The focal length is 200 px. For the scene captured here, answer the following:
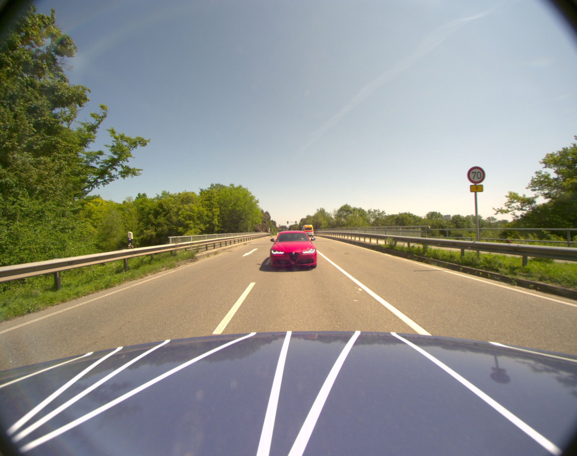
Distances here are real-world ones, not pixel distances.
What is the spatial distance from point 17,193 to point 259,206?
57.4 meters

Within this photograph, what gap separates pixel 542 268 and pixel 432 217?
265 ft

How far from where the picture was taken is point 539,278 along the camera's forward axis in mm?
5162

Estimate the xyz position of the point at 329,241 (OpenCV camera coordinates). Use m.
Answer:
(4.64, 1.28, 23.40)

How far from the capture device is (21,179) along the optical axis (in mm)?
6648

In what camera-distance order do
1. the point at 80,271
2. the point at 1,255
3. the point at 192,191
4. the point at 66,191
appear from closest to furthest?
the point at 80,271 < the point at 1,255 < the point at 66,191 < the point at 192,191

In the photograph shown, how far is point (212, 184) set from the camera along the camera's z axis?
65.4 metres

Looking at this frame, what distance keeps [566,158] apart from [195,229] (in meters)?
50.9

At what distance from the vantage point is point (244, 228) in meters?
67.3

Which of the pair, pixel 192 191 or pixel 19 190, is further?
pixel 192 191

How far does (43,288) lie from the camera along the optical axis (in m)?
5.46

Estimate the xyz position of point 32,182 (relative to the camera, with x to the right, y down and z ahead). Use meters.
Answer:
(-8.75, -1.61, 6.90)

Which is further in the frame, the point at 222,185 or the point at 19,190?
the point at 222,185

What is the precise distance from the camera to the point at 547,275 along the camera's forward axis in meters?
5.12

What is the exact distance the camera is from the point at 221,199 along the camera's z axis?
165 ft

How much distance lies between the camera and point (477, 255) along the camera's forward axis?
26.0 ft

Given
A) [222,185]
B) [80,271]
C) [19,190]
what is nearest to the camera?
[80,271]

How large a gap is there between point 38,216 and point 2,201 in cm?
170

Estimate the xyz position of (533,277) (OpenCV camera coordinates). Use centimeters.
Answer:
(631, 122, 525)

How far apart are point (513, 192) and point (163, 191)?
267 ft

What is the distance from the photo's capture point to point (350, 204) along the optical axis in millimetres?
62735

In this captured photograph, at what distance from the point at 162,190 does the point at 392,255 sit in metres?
77.1

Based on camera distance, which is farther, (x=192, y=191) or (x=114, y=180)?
(x=192, y=191)
